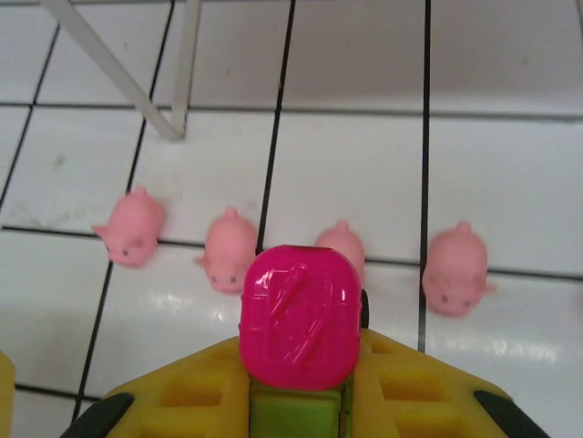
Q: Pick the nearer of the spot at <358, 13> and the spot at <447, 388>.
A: The spot at <447, 388>
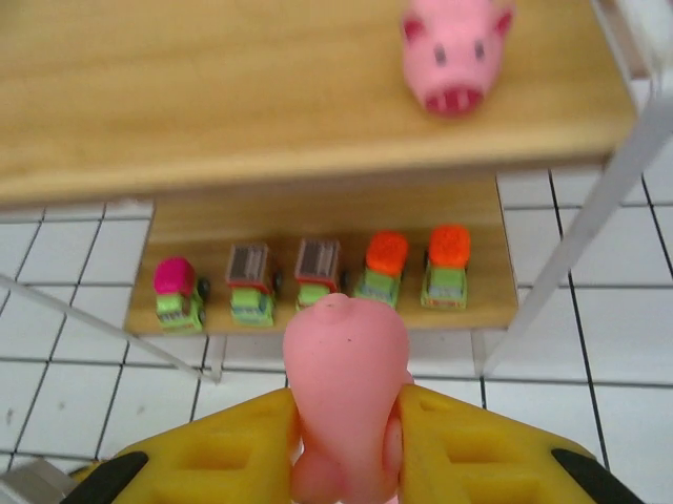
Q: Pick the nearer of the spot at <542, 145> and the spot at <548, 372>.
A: The spot at <542, 145>
